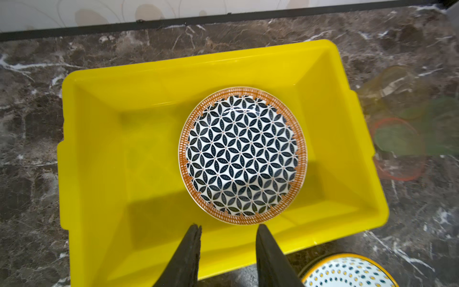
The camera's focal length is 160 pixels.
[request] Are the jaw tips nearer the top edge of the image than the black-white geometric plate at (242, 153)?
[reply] No.
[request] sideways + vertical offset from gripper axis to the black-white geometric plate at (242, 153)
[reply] Right: 0.028 meters, then down: 0.051 meters.
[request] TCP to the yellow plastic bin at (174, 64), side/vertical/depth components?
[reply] Left: 0.066 meters, then up: 0.080 meters, then forward: 0.166 meters.
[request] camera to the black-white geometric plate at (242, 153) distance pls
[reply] Approximately 0.276 meters.
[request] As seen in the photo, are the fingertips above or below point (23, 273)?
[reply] Above.
